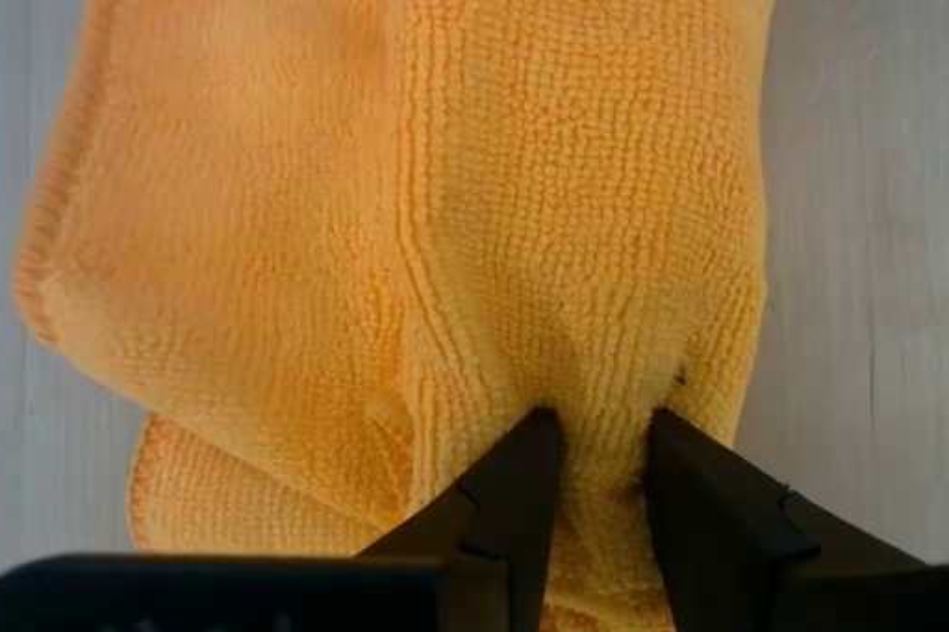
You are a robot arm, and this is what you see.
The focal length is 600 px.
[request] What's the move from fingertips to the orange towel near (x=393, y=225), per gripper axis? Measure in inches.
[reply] 1.3 left, then 1.6 up, then 0.0 back
